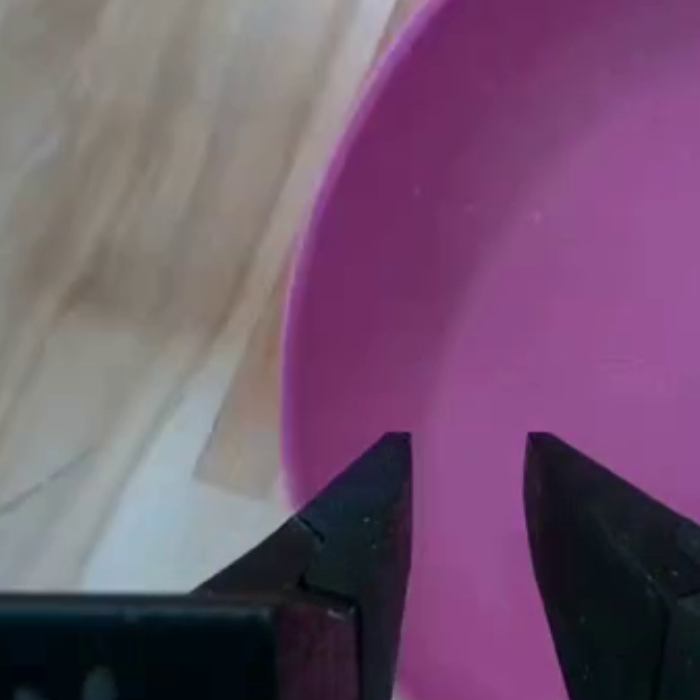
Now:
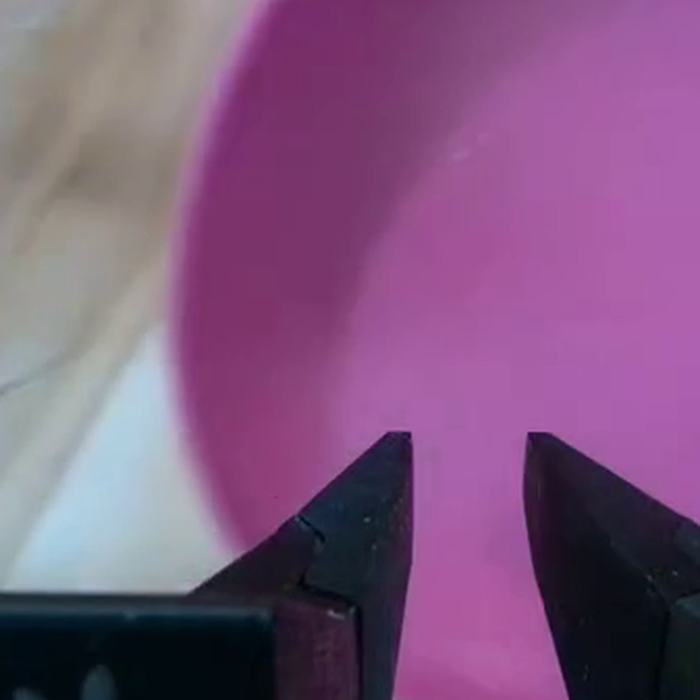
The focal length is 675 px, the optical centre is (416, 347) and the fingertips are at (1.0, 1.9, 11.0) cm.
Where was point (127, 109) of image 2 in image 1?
[125, 230]
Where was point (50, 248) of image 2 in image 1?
[64, 357]
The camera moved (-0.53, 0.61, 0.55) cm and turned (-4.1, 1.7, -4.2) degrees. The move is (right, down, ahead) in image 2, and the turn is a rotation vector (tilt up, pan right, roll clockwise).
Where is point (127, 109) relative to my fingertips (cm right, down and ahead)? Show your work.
Match in image 1: (125, 230)
Lens distortion: small
Without the rotation = (125, 230) rotated by (4.1, -1.7, 4.2) degrees = (107, 155)
Shift in y = 155 - 109 = 46 px
Pixels from centre = 155 - 347 = -192 px
Depth = (focal length · move down - pixels from centre · move ahead) / shift = (675 · 0.61 - (-192) · 0.55) / 46 = (411.75 - (-105.6)) / 46 = 517.35 / 46 = 11.2 cm
Right of the camera = (x - centre x) · depth / focal length = (127 - 416) · 11.2 / 675 = -4.8 cm
Down from the camera = (y - centre y) · depth / focal length = (109 - 347) · 11.2 / 675 = -3.9 cm
Offset = (right, down, depth) - fingertips = (-4.8, -3.9, 11.2) - (1.0, 1.9, 11.0) = (-5.8, -5.8, 0.2) cm
Between the fingers? no
